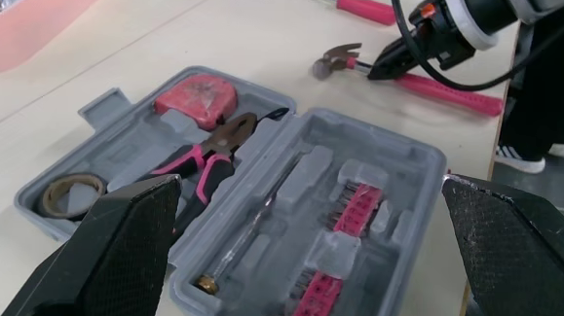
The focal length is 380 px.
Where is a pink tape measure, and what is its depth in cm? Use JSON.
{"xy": [196, 97], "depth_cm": 33.0}
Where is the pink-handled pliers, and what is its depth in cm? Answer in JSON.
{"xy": [204, 158], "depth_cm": 29.0}
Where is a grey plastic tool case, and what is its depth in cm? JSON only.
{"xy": [401, 170], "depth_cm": 29.2}
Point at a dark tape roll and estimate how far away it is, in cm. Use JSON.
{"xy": [71, 193], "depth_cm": 26.5}
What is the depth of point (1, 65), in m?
0.38
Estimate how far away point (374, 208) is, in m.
0.26
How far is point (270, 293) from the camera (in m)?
0.22
